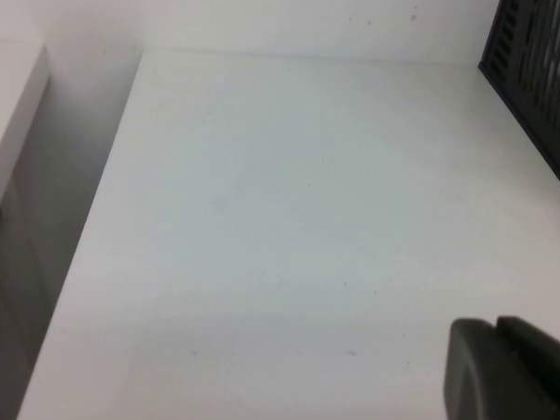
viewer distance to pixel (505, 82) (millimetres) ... 541
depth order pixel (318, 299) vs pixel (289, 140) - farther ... pixel (289, 140)
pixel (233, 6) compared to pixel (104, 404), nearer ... pixel (104, 404)
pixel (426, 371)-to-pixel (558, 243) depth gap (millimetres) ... 96
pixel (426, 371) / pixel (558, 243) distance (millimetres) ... 160
